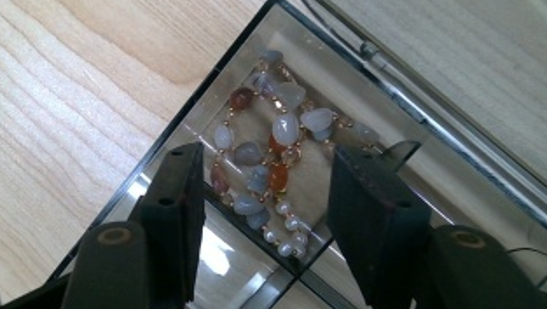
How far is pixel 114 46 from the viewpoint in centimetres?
14.7

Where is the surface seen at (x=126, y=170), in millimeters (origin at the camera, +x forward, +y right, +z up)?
(151, -61, -7)

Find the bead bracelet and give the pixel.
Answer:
(264, 163)

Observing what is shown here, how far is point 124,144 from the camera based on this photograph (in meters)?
0.151

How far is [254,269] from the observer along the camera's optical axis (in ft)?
0.504

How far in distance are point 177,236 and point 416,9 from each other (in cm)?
12.2

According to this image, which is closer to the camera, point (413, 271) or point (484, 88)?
point (413, 271)

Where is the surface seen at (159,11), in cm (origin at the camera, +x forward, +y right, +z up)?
(14.6, -4.5, 5.6)

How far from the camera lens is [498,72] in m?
0.147

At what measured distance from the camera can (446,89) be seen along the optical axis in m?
0.148

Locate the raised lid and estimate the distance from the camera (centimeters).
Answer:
(479,49), 14.6 centimeters

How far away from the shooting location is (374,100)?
0.146 meters

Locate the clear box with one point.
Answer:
(145,175)

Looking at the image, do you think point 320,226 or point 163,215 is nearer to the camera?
point 163,215

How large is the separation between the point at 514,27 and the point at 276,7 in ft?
0.280

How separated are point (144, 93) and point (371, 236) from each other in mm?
108

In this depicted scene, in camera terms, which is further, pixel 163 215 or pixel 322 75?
pixel 322 75

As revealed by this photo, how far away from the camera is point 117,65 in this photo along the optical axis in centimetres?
14.8

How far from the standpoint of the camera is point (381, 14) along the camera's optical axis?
145 mm

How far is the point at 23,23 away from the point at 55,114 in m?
0.039
